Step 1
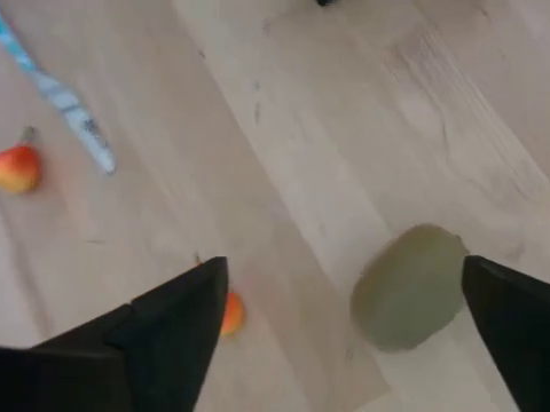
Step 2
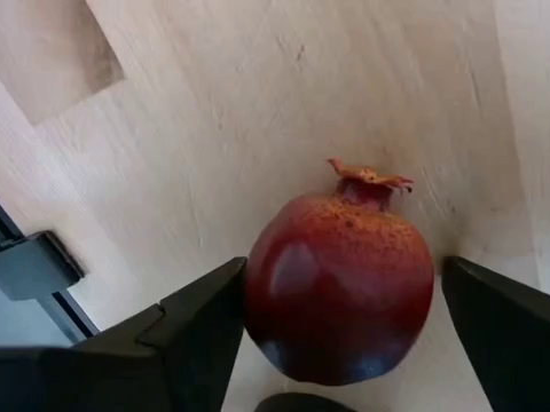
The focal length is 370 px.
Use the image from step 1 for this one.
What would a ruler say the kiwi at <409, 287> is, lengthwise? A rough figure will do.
approximately 3 inches
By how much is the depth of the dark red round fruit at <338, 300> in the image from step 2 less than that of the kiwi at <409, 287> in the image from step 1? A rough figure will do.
4 inches
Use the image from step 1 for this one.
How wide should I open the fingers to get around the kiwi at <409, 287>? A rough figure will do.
approximately 2 inches
